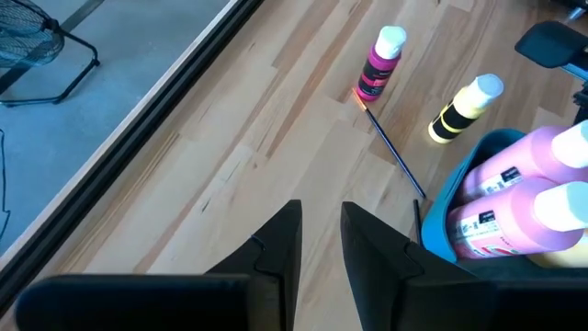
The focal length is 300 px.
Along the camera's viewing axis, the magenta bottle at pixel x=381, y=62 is 319 millimeters out.
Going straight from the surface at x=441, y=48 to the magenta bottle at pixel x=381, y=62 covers 162 millimeters.
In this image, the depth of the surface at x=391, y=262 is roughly 64 millimeters.
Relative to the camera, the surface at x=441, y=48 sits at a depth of 419 millimeters.
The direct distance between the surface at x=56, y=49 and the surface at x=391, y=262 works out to 1617 millimeters.
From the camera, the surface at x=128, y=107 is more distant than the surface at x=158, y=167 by 997 millimeters.
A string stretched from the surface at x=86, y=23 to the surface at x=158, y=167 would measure 1646 millimeters.
